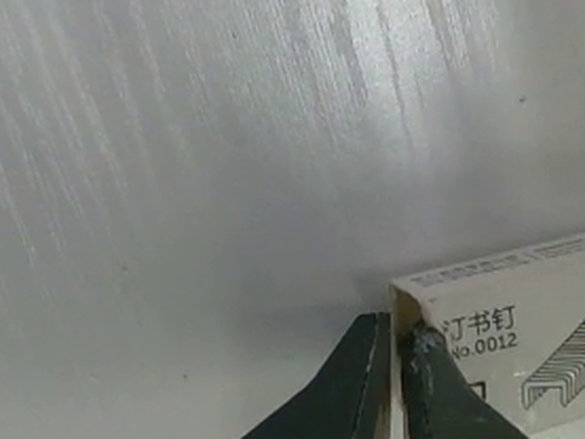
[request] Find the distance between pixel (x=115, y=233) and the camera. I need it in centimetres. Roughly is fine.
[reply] Roughly 13 cm.
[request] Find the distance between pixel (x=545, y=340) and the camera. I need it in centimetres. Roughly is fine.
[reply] Roughly 14 cm.
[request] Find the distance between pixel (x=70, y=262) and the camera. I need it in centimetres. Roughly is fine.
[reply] Roughly 13 cm.
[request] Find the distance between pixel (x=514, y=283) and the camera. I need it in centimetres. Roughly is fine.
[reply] Roughly 13 cm.
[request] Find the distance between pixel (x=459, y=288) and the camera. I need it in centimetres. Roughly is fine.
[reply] Roughly 13 cm.
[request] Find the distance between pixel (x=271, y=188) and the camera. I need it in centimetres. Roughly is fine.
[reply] Roughly 14 cm.
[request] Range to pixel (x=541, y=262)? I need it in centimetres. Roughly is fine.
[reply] Looks like 14 cm.
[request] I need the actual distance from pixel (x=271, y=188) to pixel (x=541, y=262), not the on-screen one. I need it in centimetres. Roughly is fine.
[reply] ~5 cm
